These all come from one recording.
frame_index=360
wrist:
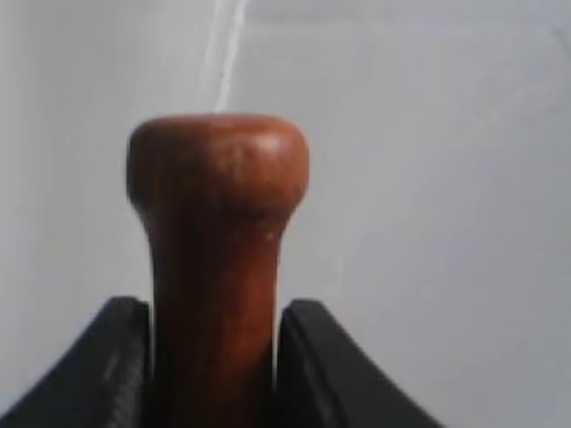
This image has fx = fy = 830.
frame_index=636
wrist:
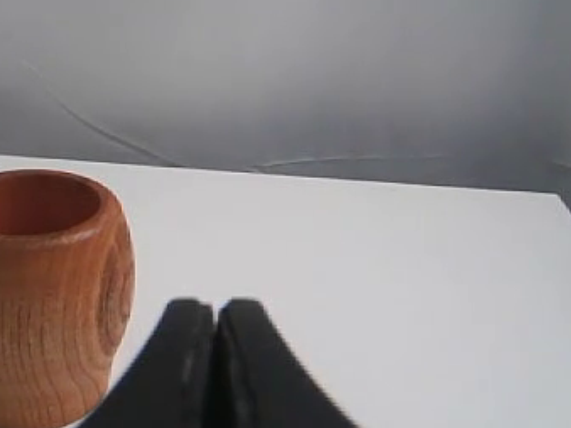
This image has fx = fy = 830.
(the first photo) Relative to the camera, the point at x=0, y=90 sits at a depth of 0.59 metres.
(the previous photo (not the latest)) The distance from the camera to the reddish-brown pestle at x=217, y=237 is 0.11 metres.
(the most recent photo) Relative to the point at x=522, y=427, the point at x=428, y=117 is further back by 0.37 metres.
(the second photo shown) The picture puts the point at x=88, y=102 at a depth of 0.82 metres.
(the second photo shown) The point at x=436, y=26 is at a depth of 0.81 metres.
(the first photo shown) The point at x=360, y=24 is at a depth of 0.52 metres.
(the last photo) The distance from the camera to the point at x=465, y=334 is 0.57 metres.
